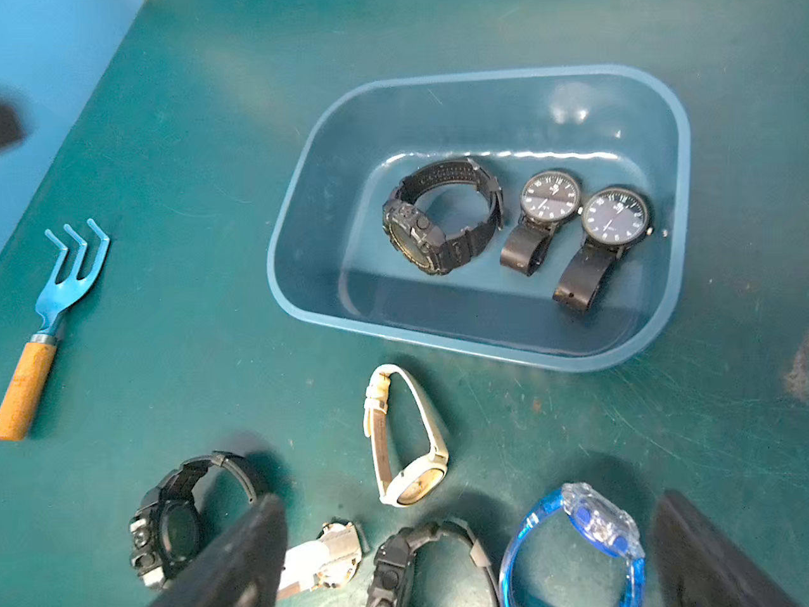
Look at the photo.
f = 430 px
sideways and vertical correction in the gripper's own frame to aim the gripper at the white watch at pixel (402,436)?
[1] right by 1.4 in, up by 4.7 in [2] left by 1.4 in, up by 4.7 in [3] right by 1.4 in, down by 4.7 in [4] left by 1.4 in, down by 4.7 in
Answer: [4] left by 1.4 in, down by 4.7 in
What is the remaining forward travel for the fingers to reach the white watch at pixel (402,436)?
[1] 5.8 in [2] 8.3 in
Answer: [1] 5.8 in
